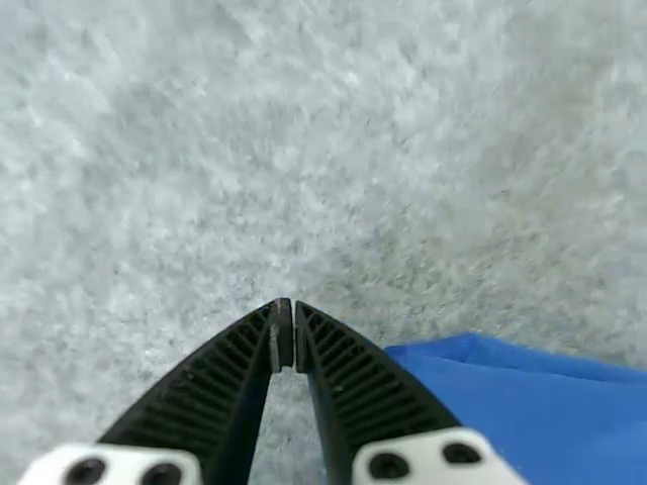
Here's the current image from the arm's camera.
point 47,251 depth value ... 136 mm
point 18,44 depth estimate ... 127 mm
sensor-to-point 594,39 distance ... 142 mm
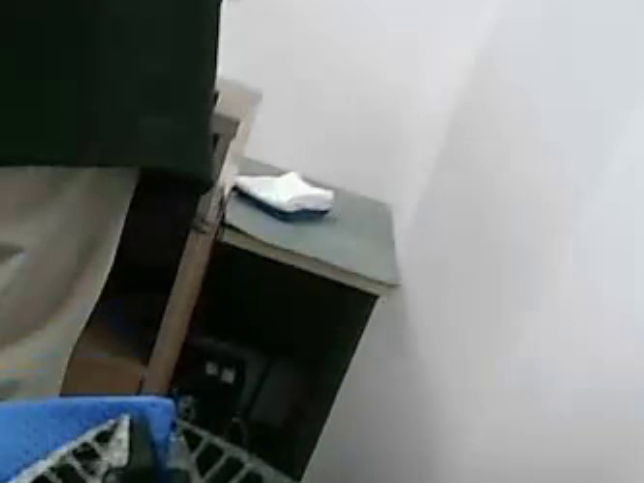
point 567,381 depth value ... 1112 mm
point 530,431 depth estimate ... 1161 mm
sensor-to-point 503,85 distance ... 1469 mm
